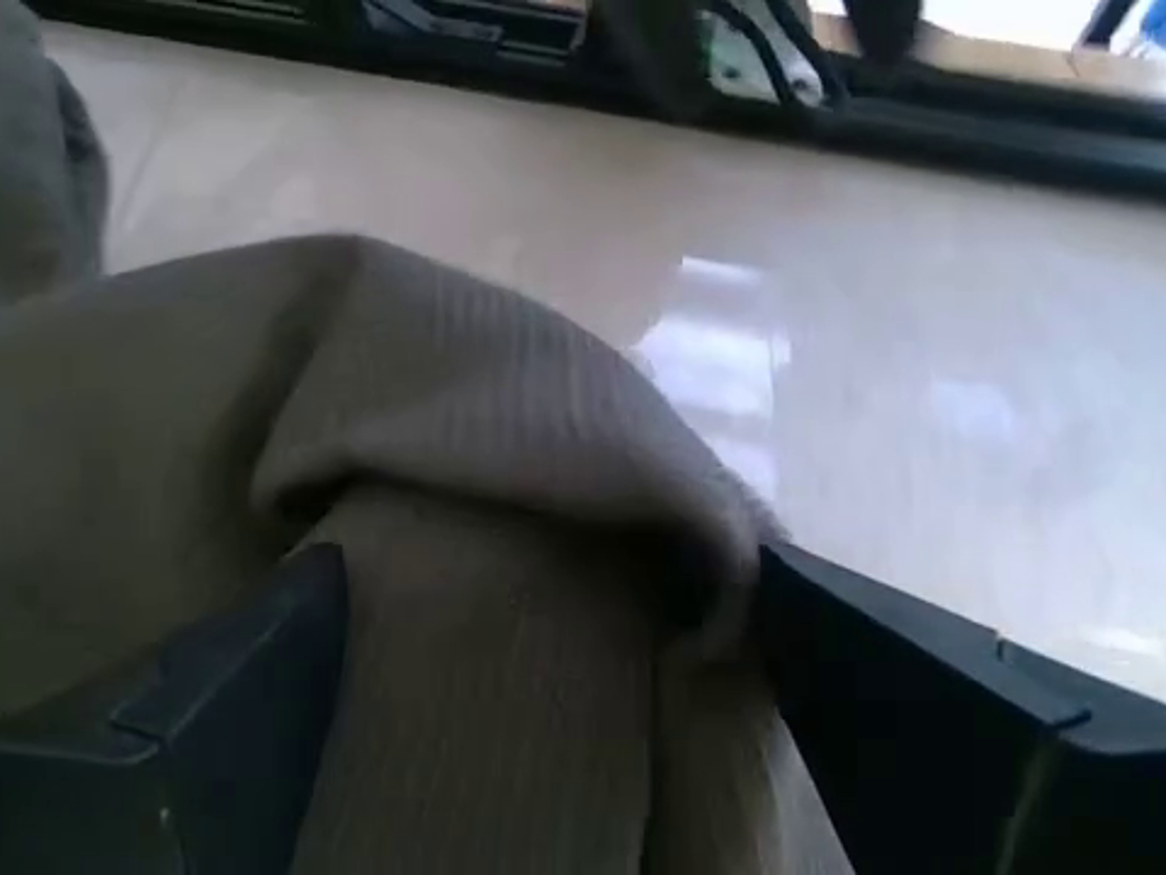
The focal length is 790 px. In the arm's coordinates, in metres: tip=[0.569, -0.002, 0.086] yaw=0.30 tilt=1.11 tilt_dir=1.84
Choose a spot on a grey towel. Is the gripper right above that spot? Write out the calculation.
Grey towel: pixel (8, 472)
Where the gripper would land: (557, 575)
Error right in the image ≈ -0.097 m
Error up in the image ≈ 0.033 m
Image right, in the arm's axes = (cos(yaw), sin(yaw)) = (cos(0.30), sin(0.30)) = (0.955, 0.296)
Image up, in the arm's axes = (-sin(yaw), cos(yaw)) = (-0.296, 0.955)
Move = error right × image right + error up × image up = -0.097 × (0.955, 0.296) + 0.033 × (-0.296, 0.955) = (-0.102, 0.003) m
Target = tip + move = (0.569, -0.002) + (-0.102, 0.003) = (0.467, 0.001) m
Distance to move = √((-0.102)² + 0.003²) = 0.102 m
Lined up (within 0.02 m)? 0.102 ≥ 0.02, so no
